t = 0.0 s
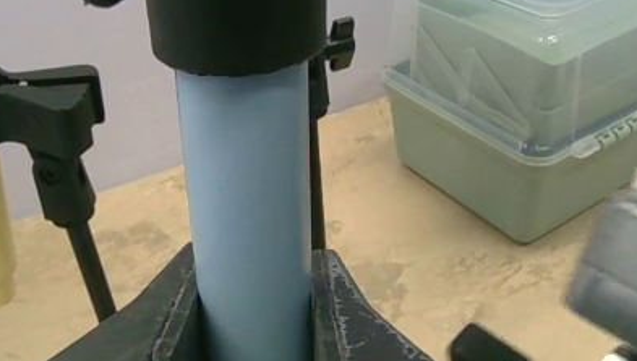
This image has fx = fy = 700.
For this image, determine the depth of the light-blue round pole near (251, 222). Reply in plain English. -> It's roughly 99 mm from the lens.
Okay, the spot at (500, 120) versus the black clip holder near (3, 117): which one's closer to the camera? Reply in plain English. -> That's the black clip holder near (3, 117).
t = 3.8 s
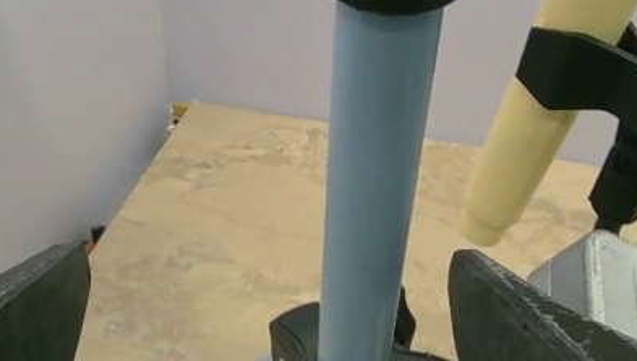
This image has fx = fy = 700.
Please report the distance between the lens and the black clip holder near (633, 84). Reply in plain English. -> Its depth is about 269 mm.
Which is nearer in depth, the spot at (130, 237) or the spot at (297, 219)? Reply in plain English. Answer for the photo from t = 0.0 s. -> Looks like the spot at (297, 219).
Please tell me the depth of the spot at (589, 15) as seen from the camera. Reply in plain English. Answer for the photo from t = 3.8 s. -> I'd estimate 267 mm.
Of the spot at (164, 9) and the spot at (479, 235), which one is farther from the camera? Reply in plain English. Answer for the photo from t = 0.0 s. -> The spot at (479, 235), I'd say.
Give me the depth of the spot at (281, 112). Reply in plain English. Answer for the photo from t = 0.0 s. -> Somewhere near 92 mm.
